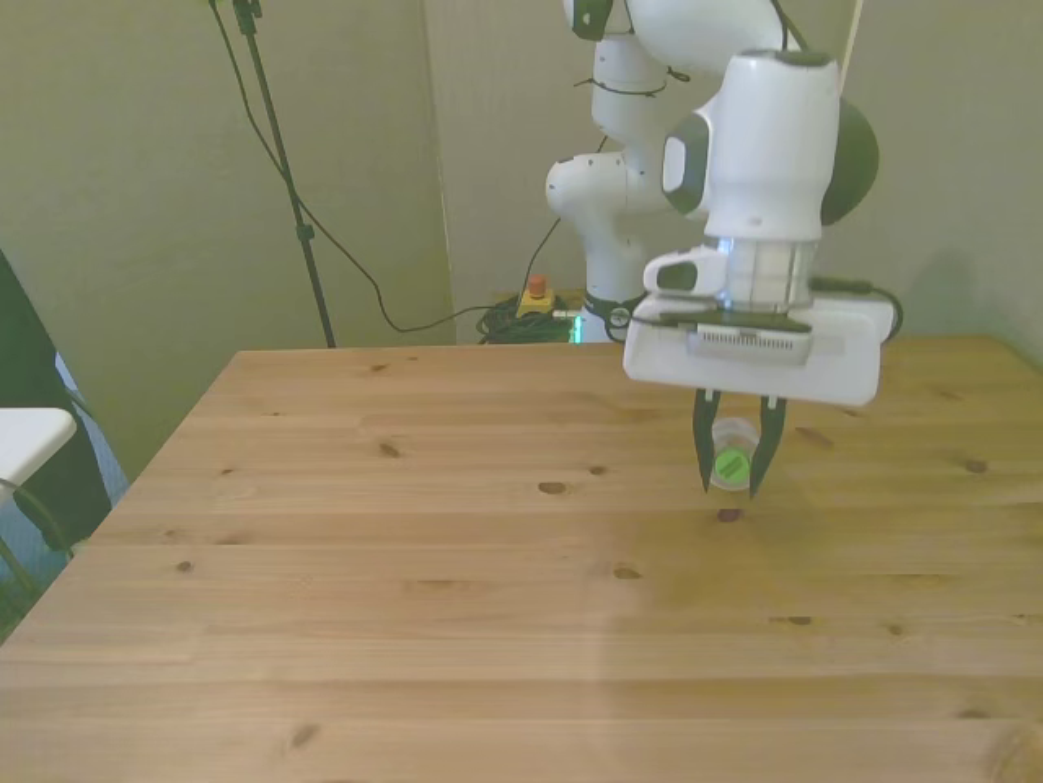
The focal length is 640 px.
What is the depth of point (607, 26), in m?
0.788
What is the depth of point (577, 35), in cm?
80.9
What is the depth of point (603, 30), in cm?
79.2
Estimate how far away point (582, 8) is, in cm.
76.9
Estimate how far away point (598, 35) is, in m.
0.800
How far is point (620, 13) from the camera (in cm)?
77.1
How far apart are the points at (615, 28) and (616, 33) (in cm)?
0.9
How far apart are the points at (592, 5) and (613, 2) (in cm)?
2.6
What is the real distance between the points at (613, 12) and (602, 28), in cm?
2.3
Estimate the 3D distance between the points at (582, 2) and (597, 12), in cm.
2.1
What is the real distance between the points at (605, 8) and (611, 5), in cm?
0.8
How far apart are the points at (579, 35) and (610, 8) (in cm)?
5.3
